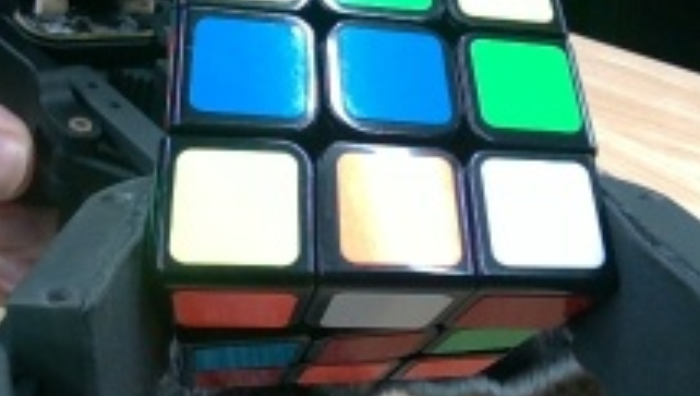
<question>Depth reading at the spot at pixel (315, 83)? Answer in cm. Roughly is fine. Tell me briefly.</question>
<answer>9 centimeters or so.</answer>
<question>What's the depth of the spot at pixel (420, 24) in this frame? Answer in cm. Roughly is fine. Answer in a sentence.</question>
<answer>The spot at pixel (420, 24) sits about 10 centimeters away.</answer>
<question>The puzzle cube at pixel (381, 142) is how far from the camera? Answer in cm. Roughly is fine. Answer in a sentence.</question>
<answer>It's 9 centimeters away.</answer>
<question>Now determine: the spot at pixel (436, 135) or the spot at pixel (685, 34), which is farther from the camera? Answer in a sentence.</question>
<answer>The spot at pixel (685, 34) is farther.</answer>
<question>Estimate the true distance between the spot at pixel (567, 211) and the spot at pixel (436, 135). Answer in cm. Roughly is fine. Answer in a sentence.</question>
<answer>I get 2 centimeters.</answer>
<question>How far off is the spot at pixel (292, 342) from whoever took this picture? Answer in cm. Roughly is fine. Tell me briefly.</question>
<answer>About 10 centimeters from the camera.</answer>
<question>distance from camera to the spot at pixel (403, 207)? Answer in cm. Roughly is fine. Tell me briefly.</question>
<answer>About 9 centimeters from the camera.</answer>
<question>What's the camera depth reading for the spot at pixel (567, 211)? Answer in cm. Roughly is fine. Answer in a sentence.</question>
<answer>The spot at pixel (567, 211) sits about 9 centimeters away.</answer>
